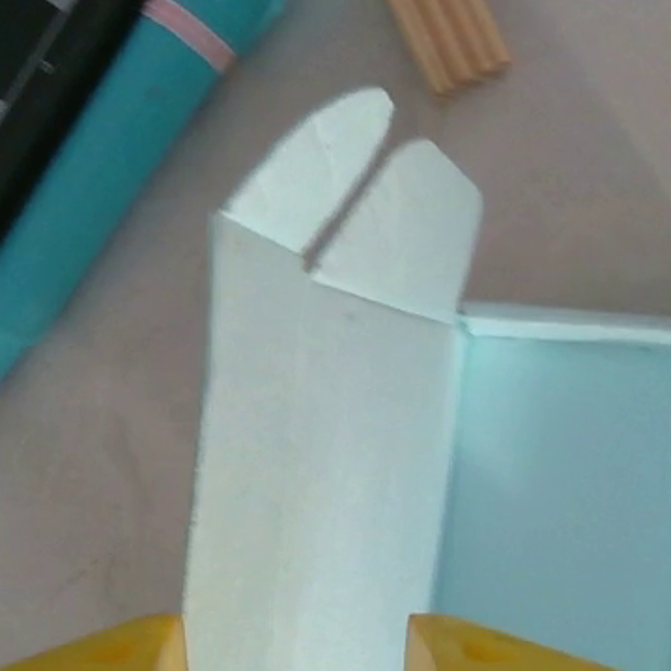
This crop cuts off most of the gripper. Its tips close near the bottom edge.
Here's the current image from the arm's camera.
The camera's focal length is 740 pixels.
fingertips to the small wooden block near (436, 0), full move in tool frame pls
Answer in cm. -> right by 5.2 cm; up by 7.9 cm; forward by 22.3 cm
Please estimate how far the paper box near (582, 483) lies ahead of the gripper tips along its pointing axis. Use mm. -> ~148 mm
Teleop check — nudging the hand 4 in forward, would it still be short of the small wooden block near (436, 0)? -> yes
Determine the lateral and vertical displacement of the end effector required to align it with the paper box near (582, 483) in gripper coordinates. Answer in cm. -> right by 10.3 cm; down by 7.5 cm
